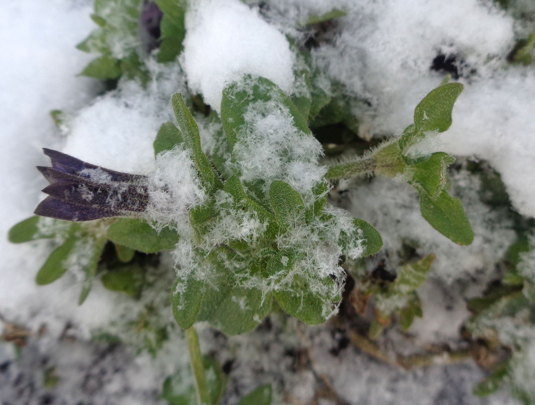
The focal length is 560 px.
Between the spot at pixel x=300, y=337 and the snow-covered leaf @ x=193, y=143, how far is it? Use a full sentence.
Answer: From the snow-covered leaf @ x=193, y=143 to the spot at pixel x=300, y=337 it is 0.125 metres.
Give me the depth of the purple flower bud @ x=89, y=190. Use a full sentence.
Answer: The z-distance from the camera to the purple flower bud @ x=89, y=190 is 0.152 metres.
Could you tell me how far apart the purple flower bud @ x=89, y=190 and the green stem @ x=352, y=169 really are? Use a full sentence.
Answer: The distance from the purple flower bud @ x=89, y=190 to the green stem @ x=352, y=169 is 0.082 metres.
Guess how far the spot at pixel x=7, y=155 is from the lens. Use a full sentence.
Answer: From where the picture was taken, the spot at pixel x=7, y=155 is about 0.226 metres away.
I'd like the distance from the camera to the snow-covered leaf @ x=193, y=143. Use a full sentence.
Answer: Along the camera's viewing axis, the snow-covered leaf @ x=193, y=143 is 0.152 metres out.
